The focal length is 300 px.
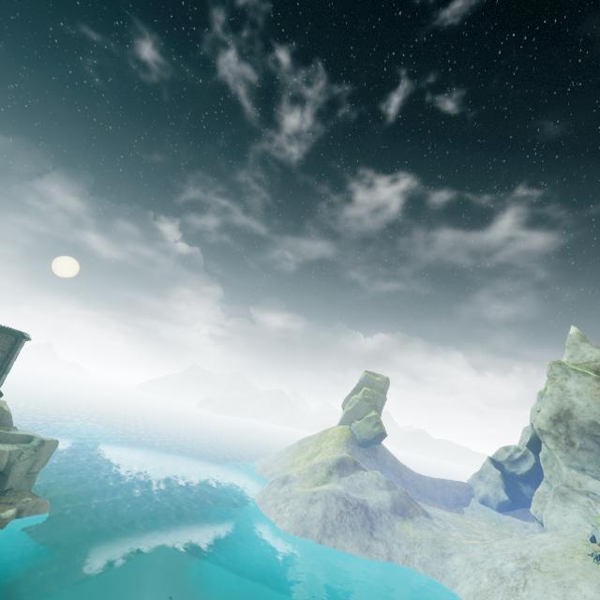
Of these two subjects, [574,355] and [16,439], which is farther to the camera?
[574,355]

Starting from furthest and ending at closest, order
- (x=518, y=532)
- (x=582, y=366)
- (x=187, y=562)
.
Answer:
(x=518, y=532), (x=582, y=366), (x=187, y=562)

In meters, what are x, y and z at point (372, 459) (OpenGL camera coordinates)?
(14.40, -31.67, -59.44)

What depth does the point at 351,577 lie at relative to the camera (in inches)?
1160

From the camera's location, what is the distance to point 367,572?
30.5m

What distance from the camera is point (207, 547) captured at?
3619cm

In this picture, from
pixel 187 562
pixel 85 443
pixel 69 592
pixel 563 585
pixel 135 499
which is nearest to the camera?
pixel 563 585

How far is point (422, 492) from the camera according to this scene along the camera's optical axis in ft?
184

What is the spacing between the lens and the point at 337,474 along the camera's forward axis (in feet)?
146

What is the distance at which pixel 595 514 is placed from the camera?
30.9 meters

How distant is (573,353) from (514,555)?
2996cm

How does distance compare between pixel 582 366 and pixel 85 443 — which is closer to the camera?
pixel 582 366

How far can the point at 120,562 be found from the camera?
34.5 m

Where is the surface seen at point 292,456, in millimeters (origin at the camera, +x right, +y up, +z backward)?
(-1723, -33755, -64875)

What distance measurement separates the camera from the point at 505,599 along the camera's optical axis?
83.6 ft

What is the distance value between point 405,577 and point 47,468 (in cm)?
7376

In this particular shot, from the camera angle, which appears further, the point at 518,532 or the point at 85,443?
the point at 85,443

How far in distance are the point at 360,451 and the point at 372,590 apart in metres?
31.9

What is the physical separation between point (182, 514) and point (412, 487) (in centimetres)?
4073

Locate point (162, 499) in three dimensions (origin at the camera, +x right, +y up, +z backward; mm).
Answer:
(-26682, -38702, -58281)

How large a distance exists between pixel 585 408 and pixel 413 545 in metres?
27.9

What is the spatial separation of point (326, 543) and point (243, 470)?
38.7m

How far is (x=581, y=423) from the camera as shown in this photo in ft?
125
